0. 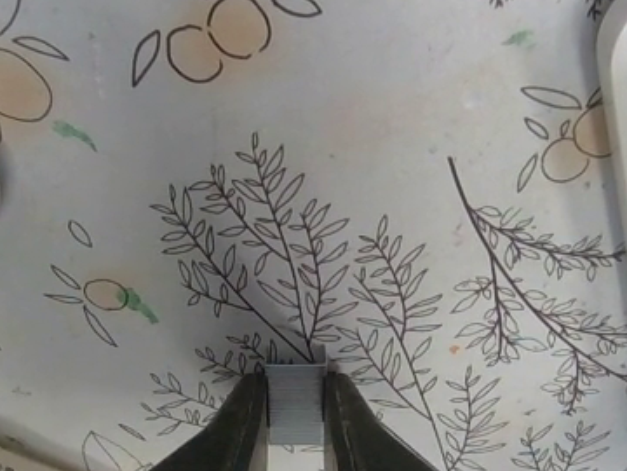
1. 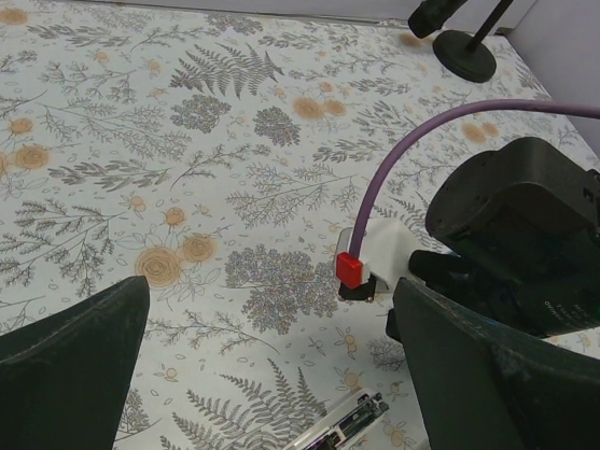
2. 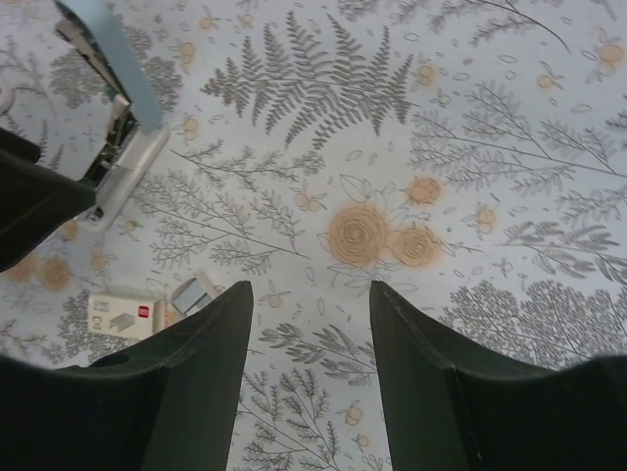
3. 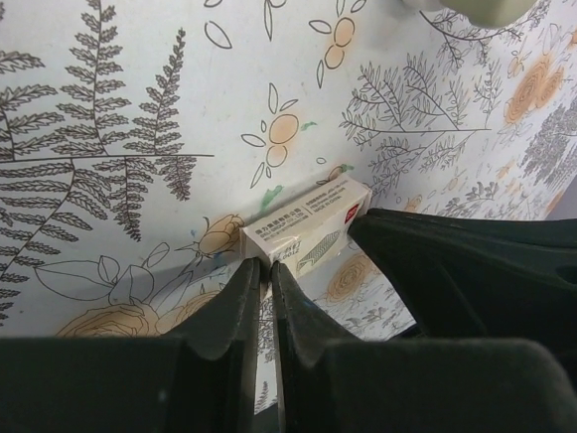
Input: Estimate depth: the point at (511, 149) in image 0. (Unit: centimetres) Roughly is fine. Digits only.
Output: 12
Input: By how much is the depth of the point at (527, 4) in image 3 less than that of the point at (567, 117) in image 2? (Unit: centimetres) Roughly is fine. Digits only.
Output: 13
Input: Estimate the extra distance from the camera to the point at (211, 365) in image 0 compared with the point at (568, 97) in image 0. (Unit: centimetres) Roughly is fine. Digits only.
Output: 3
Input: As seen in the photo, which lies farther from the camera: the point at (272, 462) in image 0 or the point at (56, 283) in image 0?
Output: point at (272, 462) in image 0
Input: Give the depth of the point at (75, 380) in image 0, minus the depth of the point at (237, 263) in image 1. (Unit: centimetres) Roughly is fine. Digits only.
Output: -25
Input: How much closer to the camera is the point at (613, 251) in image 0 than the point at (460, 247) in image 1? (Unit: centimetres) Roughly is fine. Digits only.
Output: 10
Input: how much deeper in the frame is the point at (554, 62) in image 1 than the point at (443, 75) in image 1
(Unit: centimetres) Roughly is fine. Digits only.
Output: 13
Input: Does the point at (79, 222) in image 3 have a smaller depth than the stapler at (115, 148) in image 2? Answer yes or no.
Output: yes
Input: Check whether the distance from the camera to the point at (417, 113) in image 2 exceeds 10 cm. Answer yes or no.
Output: yes
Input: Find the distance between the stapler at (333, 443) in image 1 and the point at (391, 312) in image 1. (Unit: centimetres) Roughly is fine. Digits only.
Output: 11
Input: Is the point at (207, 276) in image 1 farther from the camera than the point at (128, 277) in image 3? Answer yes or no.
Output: yes
